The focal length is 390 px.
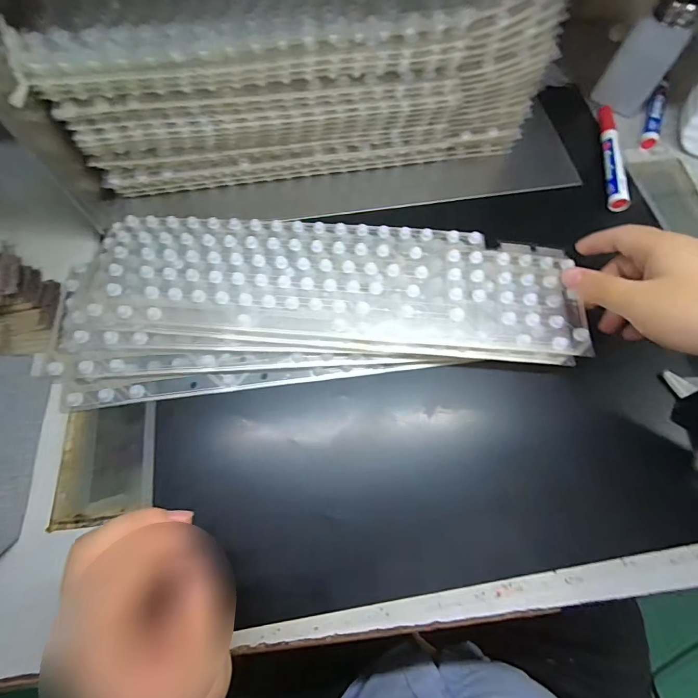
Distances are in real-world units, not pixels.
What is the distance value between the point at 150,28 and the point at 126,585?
0.360m

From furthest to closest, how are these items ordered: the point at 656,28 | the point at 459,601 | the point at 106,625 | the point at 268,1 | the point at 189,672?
1. the point at 656,28
2. the point at 268,1
3. the point at 459,601
4. the point at 189,672
5. the point at 106,625

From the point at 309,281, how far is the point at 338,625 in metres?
0.247

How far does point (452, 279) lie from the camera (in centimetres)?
32.9

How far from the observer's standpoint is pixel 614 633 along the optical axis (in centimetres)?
44.5

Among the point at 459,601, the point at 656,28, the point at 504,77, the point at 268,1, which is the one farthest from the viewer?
the point at 656,28

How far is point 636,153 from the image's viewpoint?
42.8 centimetres

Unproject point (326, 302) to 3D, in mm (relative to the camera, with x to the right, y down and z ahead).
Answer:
(-18, -38, 317)

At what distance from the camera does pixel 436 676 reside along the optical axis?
0.343 meters

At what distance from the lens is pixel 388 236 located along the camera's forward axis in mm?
346

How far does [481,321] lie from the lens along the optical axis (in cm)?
31.3

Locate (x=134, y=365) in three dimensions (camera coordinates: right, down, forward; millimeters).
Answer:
(-173, 14, 313)

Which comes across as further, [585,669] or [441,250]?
[585,669]

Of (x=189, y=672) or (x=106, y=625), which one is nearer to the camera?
(x=106, y=625)

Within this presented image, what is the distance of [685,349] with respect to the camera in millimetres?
241

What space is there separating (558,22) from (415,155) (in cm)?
14.8

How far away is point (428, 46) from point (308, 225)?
167 mm

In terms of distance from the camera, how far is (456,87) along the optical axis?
1.120 feet

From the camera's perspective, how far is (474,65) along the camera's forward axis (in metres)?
0.332

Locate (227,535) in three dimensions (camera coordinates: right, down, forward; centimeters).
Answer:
(-8.4, 12.9, 26.9)

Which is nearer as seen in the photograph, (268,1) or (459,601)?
(459,601)

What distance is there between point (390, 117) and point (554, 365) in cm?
26.0

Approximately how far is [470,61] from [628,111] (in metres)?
0.253
